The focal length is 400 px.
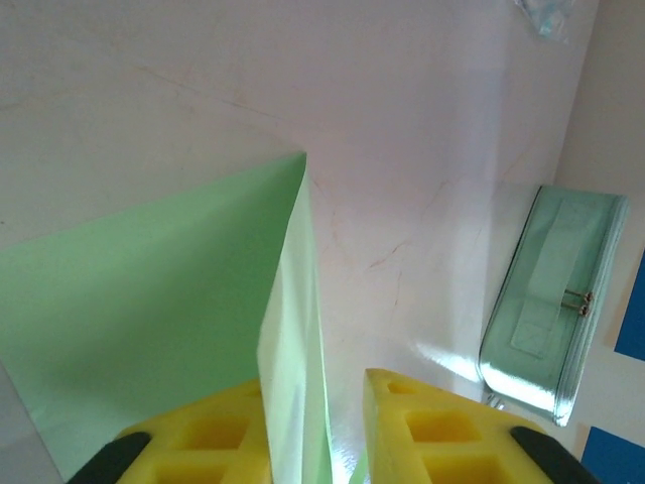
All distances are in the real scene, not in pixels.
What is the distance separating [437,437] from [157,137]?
0.295ft

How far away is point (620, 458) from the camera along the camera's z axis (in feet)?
1.950

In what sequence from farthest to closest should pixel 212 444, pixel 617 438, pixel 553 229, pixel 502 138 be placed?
pixel 617 438, pixel 553 229, pixel 502 138, pixel 212 444

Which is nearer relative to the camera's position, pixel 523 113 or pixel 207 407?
pixel 207 407

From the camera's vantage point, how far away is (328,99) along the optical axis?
5.57 inches

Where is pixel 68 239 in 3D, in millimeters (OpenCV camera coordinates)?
(-55, 0, 85)

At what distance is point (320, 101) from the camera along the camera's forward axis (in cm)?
13.9

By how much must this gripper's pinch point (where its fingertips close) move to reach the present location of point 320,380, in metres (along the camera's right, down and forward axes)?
(-0.003, 0.028, 0.086)

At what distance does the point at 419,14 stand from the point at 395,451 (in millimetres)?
181

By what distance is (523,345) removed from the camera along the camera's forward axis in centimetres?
40.3

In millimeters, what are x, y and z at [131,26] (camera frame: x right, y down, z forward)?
(-42, -47, 85)

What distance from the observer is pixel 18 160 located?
7.5cm

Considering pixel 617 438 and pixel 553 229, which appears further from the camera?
pixel 617 438

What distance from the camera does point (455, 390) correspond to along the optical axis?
38.3cm

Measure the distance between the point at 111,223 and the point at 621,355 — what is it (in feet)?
2.370

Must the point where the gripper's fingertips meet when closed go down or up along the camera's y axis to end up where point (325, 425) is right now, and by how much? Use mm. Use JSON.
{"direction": "down", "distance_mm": 55}

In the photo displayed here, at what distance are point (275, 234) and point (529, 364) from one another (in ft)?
1.203

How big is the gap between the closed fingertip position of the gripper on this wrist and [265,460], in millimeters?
37

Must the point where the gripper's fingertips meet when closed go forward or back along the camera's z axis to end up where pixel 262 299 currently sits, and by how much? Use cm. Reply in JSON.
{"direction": "forward", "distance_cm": 4.5}

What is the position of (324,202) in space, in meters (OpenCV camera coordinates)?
(0.000, -0.015, 0.153)

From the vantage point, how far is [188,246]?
0.110m

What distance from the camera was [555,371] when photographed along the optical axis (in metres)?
0.382

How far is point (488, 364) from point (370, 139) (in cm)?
35.2

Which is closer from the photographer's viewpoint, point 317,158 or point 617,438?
point 317,158

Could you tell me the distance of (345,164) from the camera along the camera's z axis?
15.8 cm

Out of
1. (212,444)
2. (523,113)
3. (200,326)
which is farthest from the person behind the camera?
(523,113)

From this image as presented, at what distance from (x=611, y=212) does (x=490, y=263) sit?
16.9 centimetres
